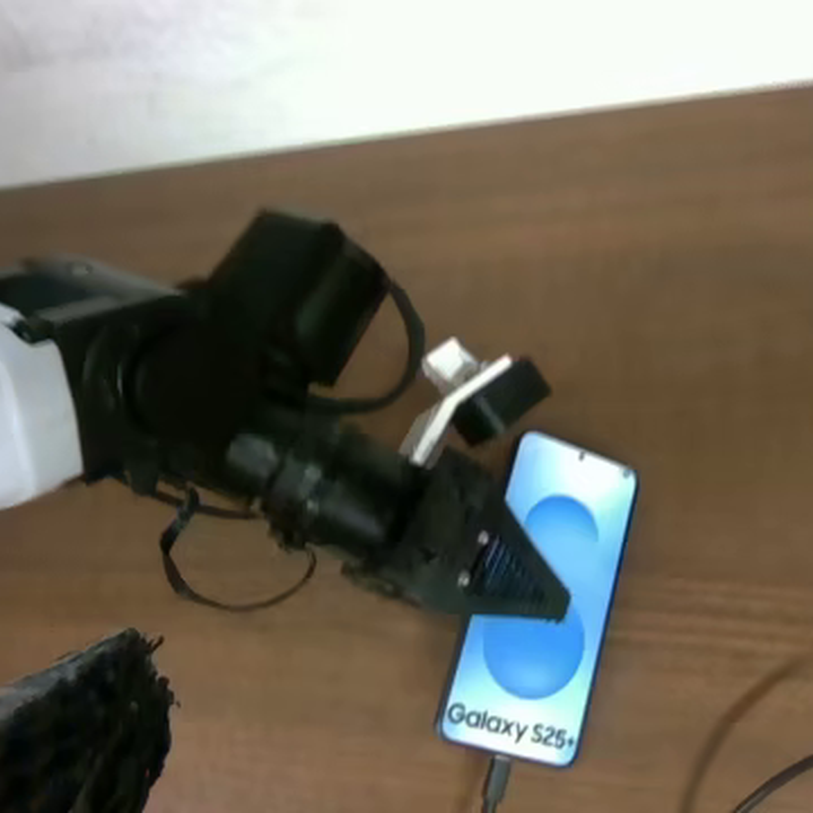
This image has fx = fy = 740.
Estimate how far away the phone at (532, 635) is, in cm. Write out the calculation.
Actual span ≈ 16.9 cm
Edge pixels: (503, 752), (579, 447)
Span in pixels = sqrt((579 - 503)^2 + (752 - 447)^2) = 314 px
Distance = focal length * actual span / span in pixels = 740 * 16.9 / 314 = 39.8 cm
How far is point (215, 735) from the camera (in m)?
0.42
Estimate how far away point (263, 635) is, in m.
0.44
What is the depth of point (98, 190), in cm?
71.2
